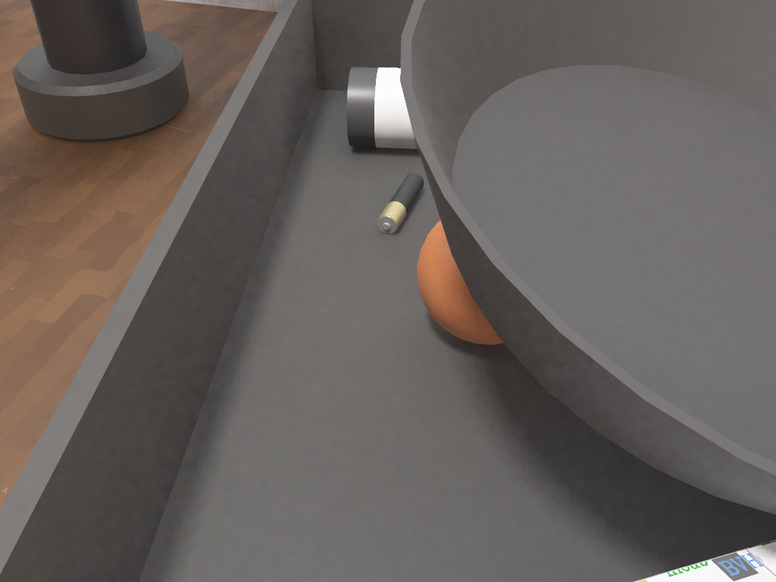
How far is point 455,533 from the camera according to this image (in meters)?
0.25

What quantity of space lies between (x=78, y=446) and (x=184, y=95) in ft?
1.12

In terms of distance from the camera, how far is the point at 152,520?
0.25 m

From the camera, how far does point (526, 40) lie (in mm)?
288

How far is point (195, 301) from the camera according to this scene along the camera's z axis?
0.917 feet

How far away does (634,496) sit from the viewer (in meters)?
0.26

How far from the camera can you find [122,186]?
42.4 cm

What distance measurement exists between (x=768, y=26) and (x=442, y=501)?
0.23 metres

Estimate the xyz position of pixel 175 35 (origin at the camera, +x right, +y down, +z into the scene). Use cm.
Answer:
(-16.2, -19.5, 59.7)

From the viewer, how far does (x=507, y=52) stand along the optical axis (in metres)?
0.28

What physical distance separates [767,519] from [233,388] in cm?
19.2

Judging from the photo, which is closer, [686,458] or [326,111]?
[686,458]

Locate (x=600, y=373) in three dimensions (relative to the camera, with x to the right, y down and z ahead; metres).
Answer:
(0.044, 0.017, 0.162)

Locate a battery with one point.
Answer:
(400,203)

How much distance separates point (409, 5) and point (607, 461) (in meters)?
0.32

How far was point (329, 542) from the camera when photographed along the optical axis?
0.812 ft

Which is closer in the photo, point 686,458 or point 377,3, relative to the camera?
point 686,458

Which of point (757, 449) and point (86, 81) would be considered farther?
point (86, 81)
